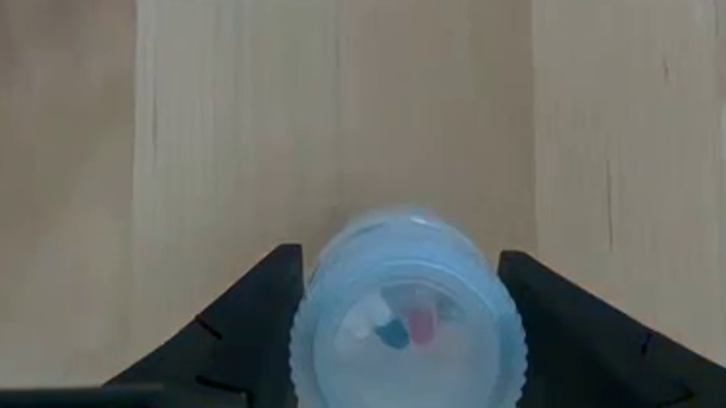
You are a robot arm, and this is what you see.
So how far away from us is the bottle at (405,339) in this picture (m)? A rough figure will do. 0.09
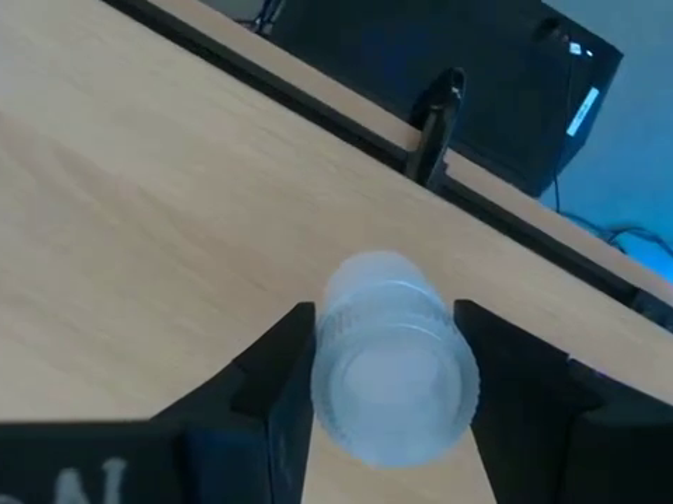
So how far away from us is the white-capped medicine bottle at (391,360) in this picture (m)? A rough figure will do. 0.08
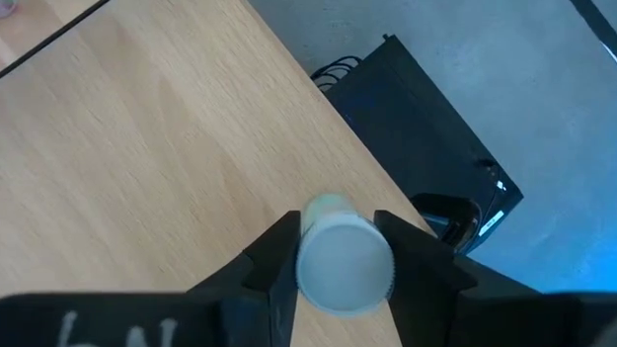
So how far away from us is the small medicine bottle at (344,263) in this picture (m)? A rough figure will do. 0.08
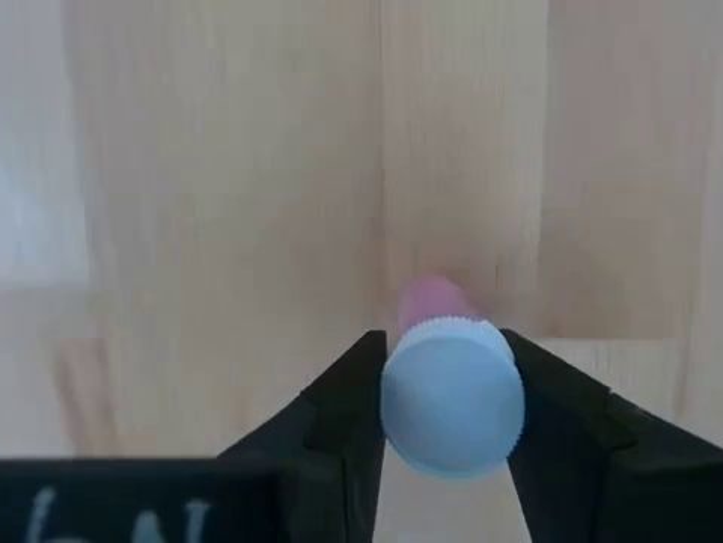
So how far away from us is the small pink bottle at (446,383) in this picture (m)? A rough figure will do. 0.08
